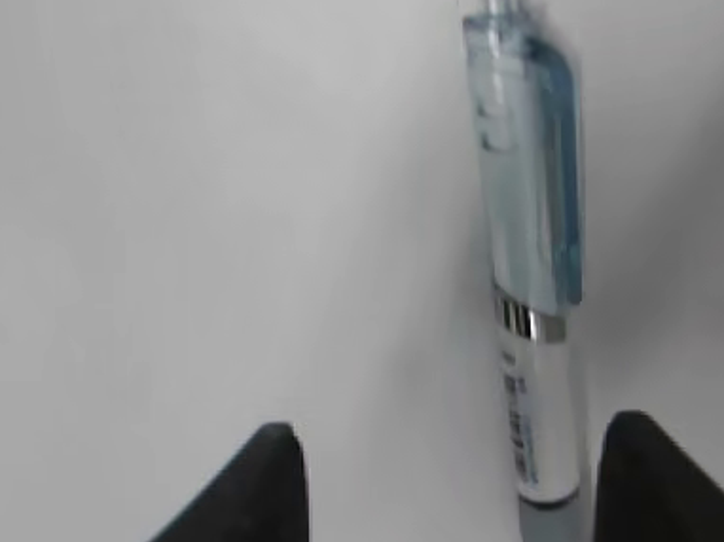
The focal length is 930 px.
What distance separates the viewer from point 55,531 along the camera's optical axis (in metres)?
0.198

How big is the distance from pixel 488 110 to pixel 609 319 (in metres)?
0.043

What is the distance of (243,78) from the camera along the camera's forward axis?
0.495 ft

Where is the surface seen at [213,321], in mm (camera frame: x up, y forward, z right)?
(-9, 170, -26)

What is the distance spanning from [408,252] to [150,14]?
0.179 feet

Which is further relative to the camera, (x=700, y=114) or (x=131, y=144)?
(x=131, y=144)

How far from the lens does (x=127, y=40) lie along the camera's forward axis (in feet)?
0.501

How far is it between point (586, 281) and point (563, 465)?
0.032 meters

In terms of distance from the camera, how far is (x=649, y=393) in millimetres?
157

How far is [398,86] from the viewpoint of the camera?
0.479 ft

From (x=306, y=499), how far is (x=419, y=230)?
0.167 feet

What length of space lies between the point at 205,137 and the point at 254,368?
1.69 inches

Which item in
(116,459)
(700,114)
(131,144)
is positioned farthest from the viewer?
(116,459)

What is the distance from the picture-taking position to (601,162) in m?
0.144

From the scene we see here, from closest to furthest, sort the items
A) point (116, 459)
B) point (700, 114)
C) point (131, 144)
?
point (700, 114) → point (131, 144) → point (116, 459)

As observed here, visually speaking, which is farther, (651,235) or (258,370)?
(258,370)

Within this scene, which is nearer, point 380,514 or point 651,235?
point 651,235

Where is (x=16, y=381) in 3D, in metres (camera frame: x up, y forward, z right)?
(-0.021, 0.185, -0.065)

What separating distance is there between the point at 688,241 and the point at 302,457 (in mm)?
71

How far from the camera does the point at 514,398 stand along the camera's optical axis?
154 millimetres

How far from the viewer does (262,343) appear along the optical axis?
0.170 meters

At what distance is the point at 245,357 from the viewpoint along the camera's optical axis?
0.564 feet

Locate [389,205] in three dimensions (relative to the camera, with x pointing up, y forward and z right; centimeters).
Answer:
(1.1, 15.4, 0.5)
